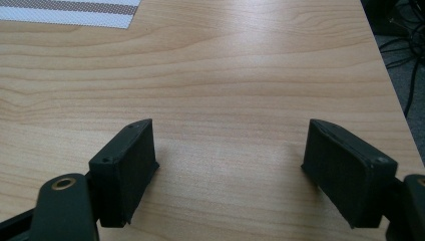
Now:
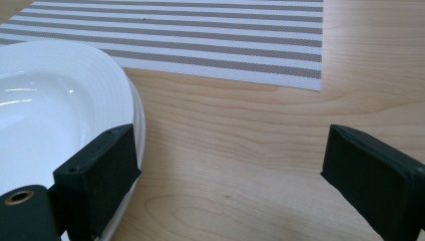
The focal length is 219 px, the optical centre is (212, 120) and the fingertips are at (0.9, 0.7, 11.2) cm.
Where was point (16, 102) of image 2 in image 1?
out of view
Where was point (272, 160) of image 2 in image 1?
[33, 113]
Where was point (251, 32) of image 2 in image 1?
out of view
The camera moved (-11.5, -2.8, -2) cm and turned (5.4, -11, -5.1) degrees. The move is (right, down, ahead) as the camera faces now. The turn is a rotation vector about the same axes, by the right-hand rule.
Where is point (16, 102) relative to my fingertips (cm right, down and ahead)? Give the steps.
In image 1: out of view, so can't triangulate
Depth ≈ 17.7 cm
Right of the camera ≈ -16.0 cm
Down from the camera ≈ -1.4 cm
Offset = (right, down, depth) - fingertips = (-16.0, -1.4, 17.7) - (0.9, 0.7, 11.2) = (-16.9, -2.1, 6.5) cm
If I closed now, would that point be between the fingertips? no
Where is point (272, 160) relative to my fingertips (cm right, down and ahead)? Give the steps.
In image 1: (33, 113)
Lens distortion: small
Without the rotation = (33, 113) rotated by (-5.4, 11, 5.1) degrees = (95, 121)
Disparity in x = 95 - 272 = -177 px
Pixels from centre = 95 - 212 = -117 px
Depth = (focal length * move right - pixels from centre * move ahead) / disparity = (219 * (-11.5) - (-117) * (-2)) / (-177) = (-2518.5 - 234) / (-177) = -2752.5 / (-177) = 15.6 cm
Right of the camera = (x - centre x) * depth / focal length = (272 - 212) * 15.6 / 219 = 4.3 cm
Down from the camera = (y - centre y) * depth / focal length = (160 - 120) * 15.6 / 219 = 2.8 cm
Offset = (right, down, depth) - fingertips = (4.3, 2.8, 15.6) - (0.9, 0.7, 11.2) = (3.4, 2.1, 4.4) cm
If I closed now, would that point be between the fingertips? no
